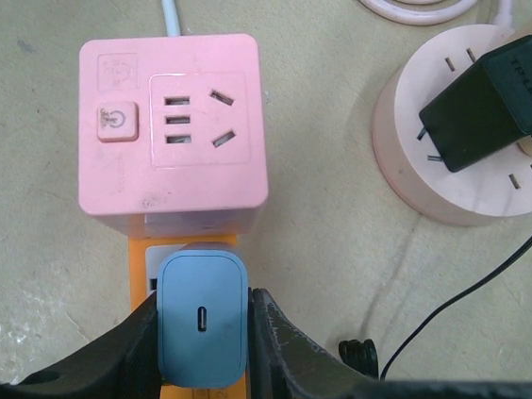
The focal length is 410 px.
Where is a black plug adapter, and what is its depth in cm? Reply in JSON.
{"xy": [507, 99], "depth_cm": 14.7}
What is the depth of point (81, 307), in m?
0.207
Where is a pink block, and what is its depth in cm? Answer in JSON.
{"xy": [171, 122], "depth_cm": 12.9}
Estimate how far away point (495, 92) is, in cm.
14.9
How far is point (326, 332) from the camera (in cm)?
21.0
